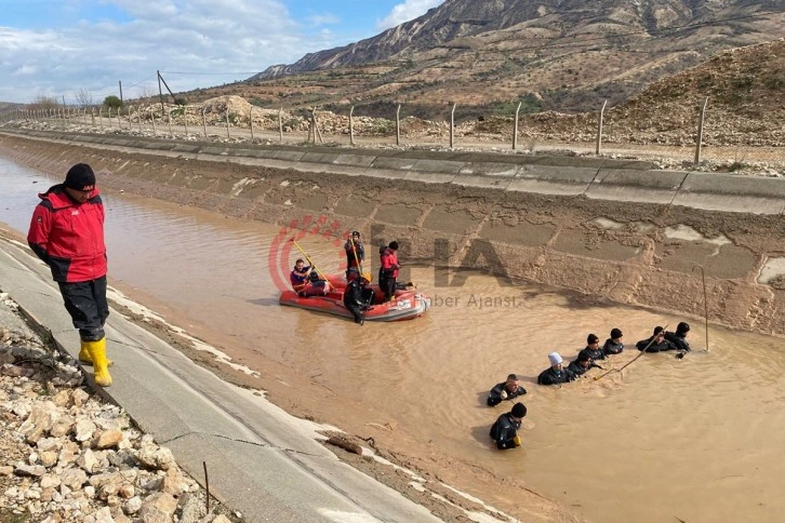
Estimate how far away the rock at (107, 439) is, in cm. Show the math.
Edges: (95, 440), (122, 436)
True size: about 20.6 cm
Size in the image = sqrt((122 - 95)^2 + (440 - 436)^2) = 27 px
Focal length: about 560 px
Distance from the camera = focal length * true size / size in the image = 560 * 20.6 / 27 = 427.3 cm
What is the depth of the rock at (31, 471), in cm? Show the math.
Edges: (14, 468), (45, 472)
True size: about 20.8 cm
Size in the image = sqrt((45 - 14)^2 + (472 - 468)^2) = 31 px
Distance from the camera = focal length * true size / size in the image = 560 * 20.8 / 31 = 375.7 cm
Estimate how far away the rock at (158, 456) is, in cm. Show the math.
Edges: (136, 454), (175, 463)
True size: about 27.3 cm
Size in the image = sqrt((175 - 136)^2 + (463 - 454)^2) = 40 px
Distance from the camera = focal length * true size / size in the image = 560 * 27.3 / 40 = 382.2 cm
